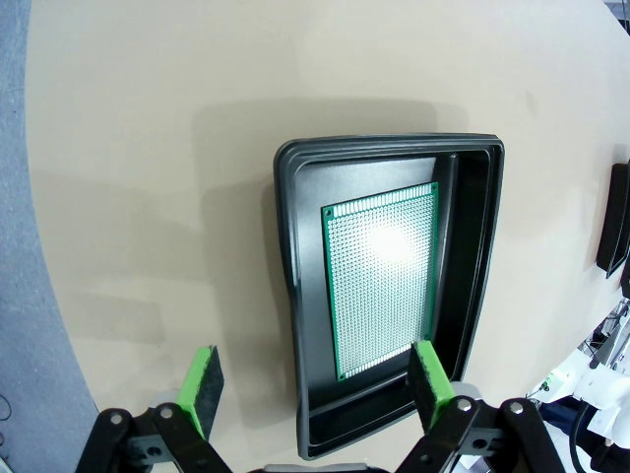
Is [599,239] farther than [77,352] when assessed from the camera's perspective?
Yes

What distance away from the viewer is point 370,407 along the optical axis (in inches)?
8.96

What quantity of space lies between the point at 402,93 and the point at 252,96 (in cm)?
8.4

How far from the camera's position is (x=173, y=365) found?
167 millimetres

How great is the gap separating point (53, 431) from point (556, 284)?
1.517 m

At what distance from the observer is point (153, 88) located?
0.124 m

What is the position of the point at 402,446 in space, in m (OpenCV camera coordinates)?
(0.087, 0.204, 0.307)

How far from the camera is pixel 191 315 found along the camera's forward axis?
0.163m

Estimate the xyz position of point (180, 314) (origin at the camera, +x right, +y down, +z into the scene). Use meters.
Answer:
(-0.065, 0.035, 0.161)

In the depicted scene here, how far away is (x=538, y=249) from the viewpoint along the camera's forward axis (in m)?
0.310

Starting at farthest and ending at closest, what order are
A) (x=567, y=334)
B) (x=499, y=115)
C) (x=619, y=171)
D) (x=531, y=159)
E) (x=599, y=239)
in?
(x=567, y=334), (x=599, y=239), (x=619, y=171), (x=531, y=159), (x=499, y=115)

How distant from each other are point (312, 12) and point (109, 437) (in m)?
0.187

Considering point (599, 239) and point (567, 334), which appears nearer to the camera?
point (599, 239)

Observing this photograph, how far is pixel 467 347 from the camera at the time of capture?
0.768 feet

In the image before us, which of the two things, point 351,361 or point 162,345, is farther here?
point 351,361

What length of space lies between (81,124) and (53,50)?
0.035 meters

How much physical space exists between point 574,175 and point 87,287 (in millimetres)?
434

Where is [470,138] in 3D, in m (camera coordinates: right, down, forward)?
(0.081, -0.054, 0.169)

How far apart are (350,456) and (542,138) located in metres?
0.325

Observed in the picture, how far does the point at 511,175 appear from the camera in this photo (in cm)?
24.8

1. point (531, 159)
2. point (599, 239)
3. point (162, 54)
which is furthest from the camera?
point (599, 239)

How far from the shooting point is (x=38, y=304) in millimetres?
810

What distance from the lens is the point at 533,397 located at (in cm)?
81.9
